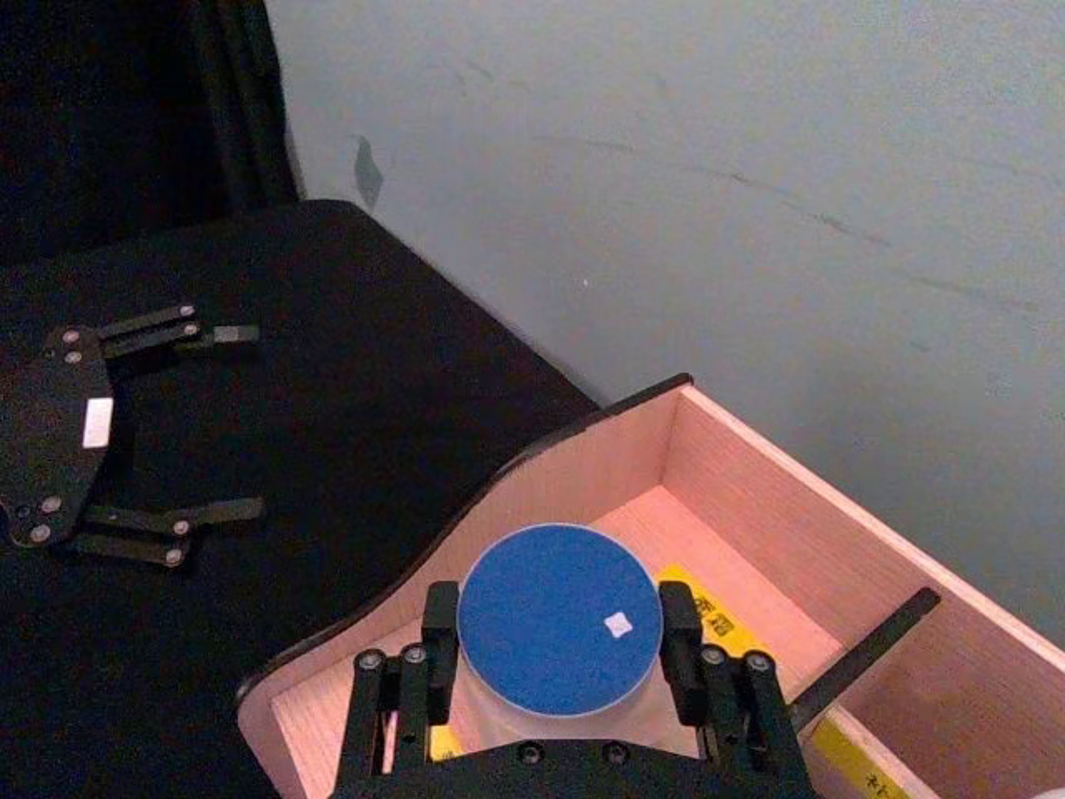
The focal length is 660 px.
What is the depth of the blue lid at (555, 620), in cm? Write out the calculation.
Real span ≈ 4.7 cm
Opposite edges: (458, 620), (661, 620)
Apparent span = 661 − 458 = 203 px
Depth = focal length × real span / apparent span = 660 × 4.7 / 203 = 15.3 cm
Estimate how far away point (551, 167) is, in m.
0.414
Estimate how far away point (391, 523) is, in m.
0.375
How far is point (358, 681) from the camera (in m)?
0.130
